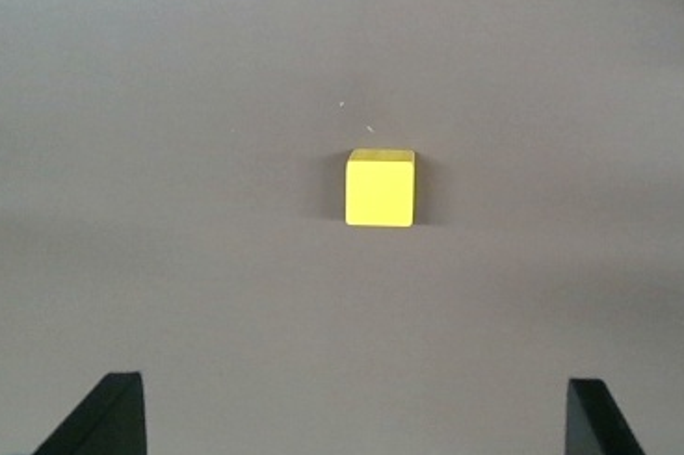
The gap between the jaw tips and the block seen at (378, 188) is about 0.369 metres.
